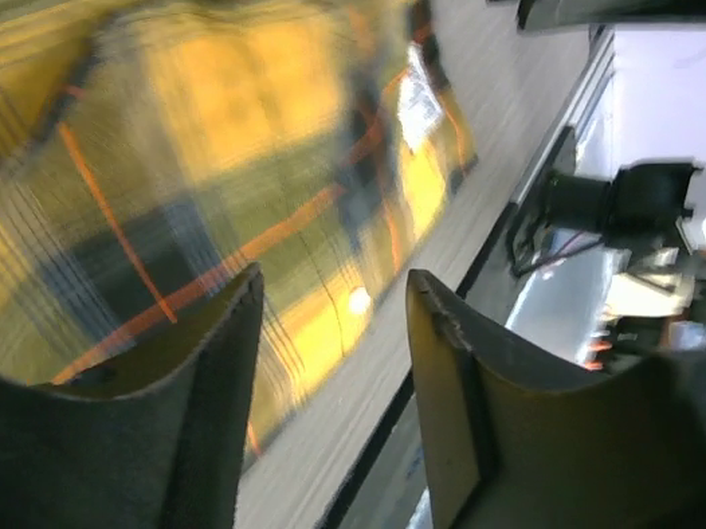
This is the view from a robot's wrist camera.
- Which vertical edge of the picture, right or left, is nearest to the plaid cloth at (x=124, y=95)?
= left
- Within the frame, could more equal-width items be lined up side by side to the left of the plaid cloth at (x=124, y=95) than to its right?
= no
